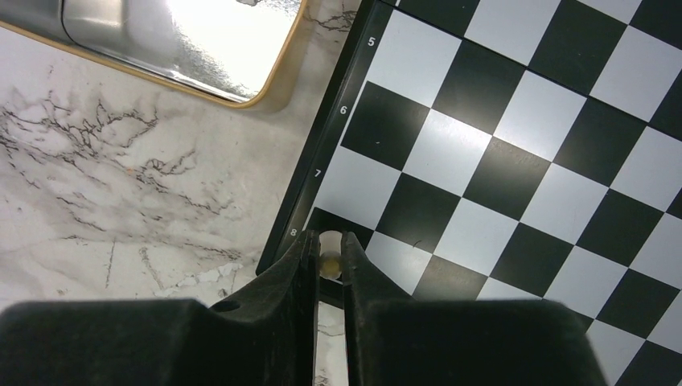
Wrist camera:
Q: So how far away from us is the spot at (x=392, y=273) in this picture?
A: 17.6 cm
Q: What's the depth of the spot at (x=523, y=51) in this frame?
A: 15.2 cm
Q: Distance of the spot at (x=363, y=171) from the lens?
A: 16.5 cm
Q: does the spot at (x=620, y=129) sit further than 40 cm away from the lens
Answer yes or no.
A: No
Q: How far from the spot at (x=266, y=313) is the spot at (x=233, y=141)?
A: 13.1 cm
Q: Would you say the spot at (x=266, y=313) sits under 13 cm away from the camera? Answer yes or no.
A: Yes
